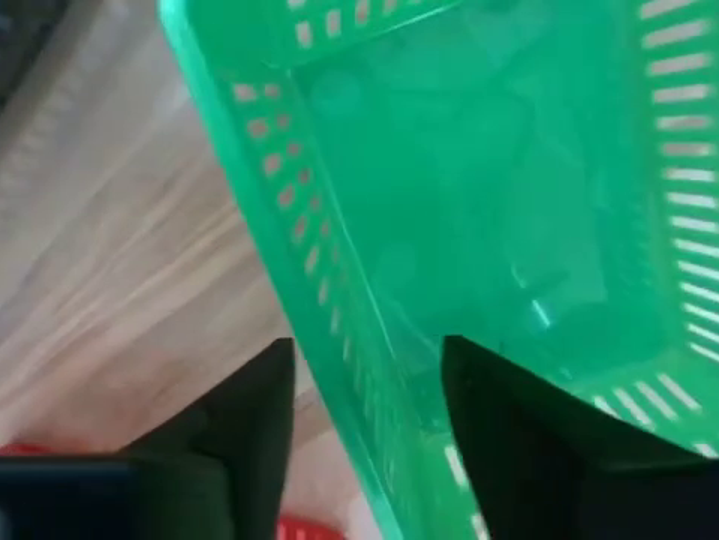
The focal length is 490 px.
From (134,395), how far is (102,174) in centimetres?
7.2

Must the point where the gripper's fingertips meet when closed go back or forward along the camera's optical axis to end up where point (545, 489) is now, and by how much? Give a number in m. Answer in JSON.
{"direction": "back", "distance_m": 0.043}

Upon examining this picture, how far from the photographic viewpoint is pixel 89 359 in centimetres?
14.9

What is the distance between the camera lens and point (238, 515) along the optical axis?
0.061 m

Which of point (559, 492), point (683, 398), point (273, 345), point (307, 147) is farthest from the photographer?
point (683, 398)

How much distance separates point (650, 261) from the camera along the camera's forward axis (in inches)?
5.78

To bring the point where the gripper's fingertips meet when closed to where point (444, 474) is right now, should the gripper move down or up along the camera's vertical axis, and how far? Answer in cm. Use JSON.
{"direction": "down", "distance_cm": 4.4}

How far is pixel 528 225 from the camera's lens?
142 mm

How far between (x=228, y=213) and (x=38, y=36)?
0.064m

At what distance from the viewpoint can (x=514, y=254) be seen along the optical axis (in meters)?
0.144

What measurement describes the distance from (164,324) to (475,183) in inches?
4.03

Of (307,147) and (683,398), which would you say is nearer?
(307,147)

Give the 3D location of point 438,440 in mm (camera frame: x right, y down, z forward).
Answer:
(25, 56, 161)

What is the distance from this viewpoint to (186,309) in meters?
0.148

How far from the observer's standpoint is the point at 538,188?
13.8cm

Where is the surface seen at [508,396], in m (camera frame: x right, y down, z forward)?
(0.023, 0.020, 0.077)

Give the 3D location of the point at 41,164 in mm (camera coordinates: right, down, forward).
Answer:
(-90, -30, 130)

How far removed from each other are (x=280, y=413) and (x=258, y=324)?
0.071m

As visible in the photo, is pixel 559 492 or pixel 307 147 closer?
pixel 559 492

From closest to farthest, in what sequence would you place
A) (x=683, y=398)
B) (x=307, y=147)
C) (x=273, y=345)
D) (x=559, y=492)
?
(x=559, y=492)
(x=273, y=345)
(x=307, y=147)
(x=683, y=398)

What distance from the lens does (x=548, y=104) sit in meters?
0.131

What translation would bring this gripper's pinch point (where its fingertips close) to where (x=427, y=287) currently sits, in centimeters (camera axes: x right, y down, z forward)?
(1.8, -1.5, 3.4)

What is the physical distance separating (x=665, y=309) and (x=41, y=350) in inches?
7.60

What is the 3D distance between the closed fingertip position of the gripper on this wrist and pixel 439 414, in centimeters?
6.2

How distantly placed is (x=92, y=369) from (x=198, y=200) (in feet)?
0.220

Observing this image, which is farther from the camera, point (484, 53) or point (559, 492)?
point (484, 53)

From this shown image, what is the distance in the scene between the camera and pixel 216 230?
0.463 feet
